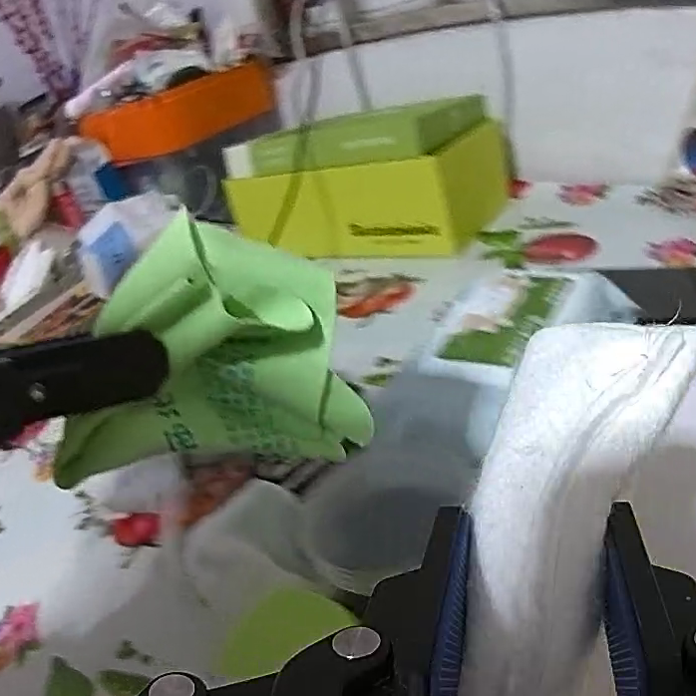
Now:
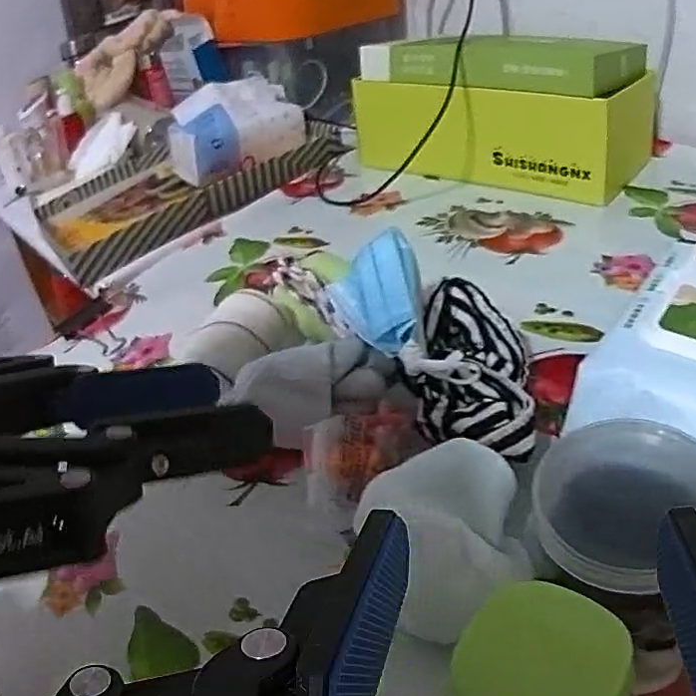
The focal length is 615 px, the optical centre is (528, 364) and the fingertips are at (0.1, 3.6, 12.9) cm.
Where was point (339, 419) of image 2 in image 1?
[187, 481]
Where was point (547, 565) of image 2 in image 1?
[327, 584]
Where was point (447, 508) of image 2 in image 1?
[254, 542]
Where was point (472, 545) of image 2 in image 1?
[269, 573]
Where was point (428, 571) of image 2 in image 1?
[238, 597]
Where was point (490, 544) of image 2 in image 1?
[287, 571]
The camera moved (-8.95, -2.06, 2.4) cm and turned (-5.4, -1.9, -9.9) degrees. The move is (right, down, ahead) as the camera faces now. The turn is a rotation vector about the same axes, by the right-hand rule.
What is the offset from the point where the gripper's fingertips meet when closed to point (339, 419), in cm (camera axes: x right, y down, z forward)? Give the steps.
In image 1: (187, 481)
Lens distortion: too large to triangulate
Estimated depth: about 26.6 cm
Right of the camera: about -8.5 cm
Down from the camera: about 2.4 cm
Offset = (right, down, depth) - fingertips = (-8.5, 2.4, 26.6) - (0.1, 3.6, 12.9) = (-8.6, -1.2, 13.7) cm
Is that point where the fingertips would close? no
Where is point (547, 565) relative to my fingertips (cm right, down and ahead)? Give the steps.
In image 1: (327, 584)
Lens distortion: too large to triangulate
Estimated depth: about 20.7 cm
Right of the camera: about 0.7 cm
Down from the camera: about 7.0 cm
Offset = (right, down, depth) - fingertips = (0.7, 7.0, 20.7) - (0.1, 3.6, 12.9) = (0.6, 3.4, 7.8) cm
Is that point where the fingertips would close? no
